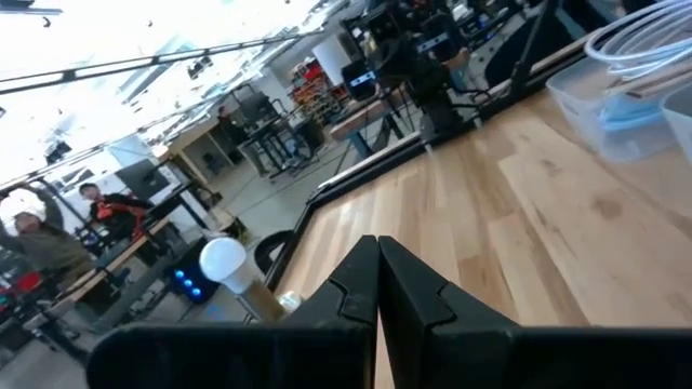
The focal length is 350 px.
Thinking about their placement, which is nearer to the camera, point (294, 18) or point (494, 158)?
point (494, 158)

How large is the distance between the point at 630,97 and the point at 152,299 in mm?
3915

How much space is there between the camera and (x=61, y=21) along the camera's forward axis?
3762 millimetres

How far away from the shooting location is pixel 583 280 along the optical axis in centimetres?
28.4

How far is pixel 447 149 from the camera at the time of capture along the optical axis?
0.70 m

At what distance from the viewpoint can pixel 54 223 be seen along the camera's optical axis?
321.3 cm

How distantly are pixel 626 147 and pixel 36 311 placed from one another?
13.329 feet

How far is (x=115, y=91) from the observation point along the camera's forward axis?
15.052 ft

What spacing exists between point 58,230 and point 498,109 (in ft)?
12.81

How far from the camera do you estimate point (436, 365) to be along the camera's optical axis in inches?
2.30

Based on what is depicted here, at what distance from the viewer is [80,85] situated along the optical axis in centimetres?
414.6

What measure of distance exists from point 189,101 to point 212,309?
3276 mm

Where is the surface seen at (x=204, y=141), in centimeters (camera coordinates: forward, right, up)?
(529.6, -217.2, 85.9)

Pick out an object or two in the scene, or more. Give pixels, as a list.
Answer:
- clear plastic bin (604,92)

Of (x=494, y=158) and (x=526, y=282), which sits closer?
(x=526, y=282)

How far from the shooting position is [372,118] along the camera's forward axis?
1.84m

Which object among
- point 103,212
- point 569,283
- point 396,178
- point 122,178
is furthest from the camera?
point 122,178

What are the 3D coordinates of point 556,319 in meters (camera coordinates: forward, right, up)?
(0.270, 0.162, -0.095)
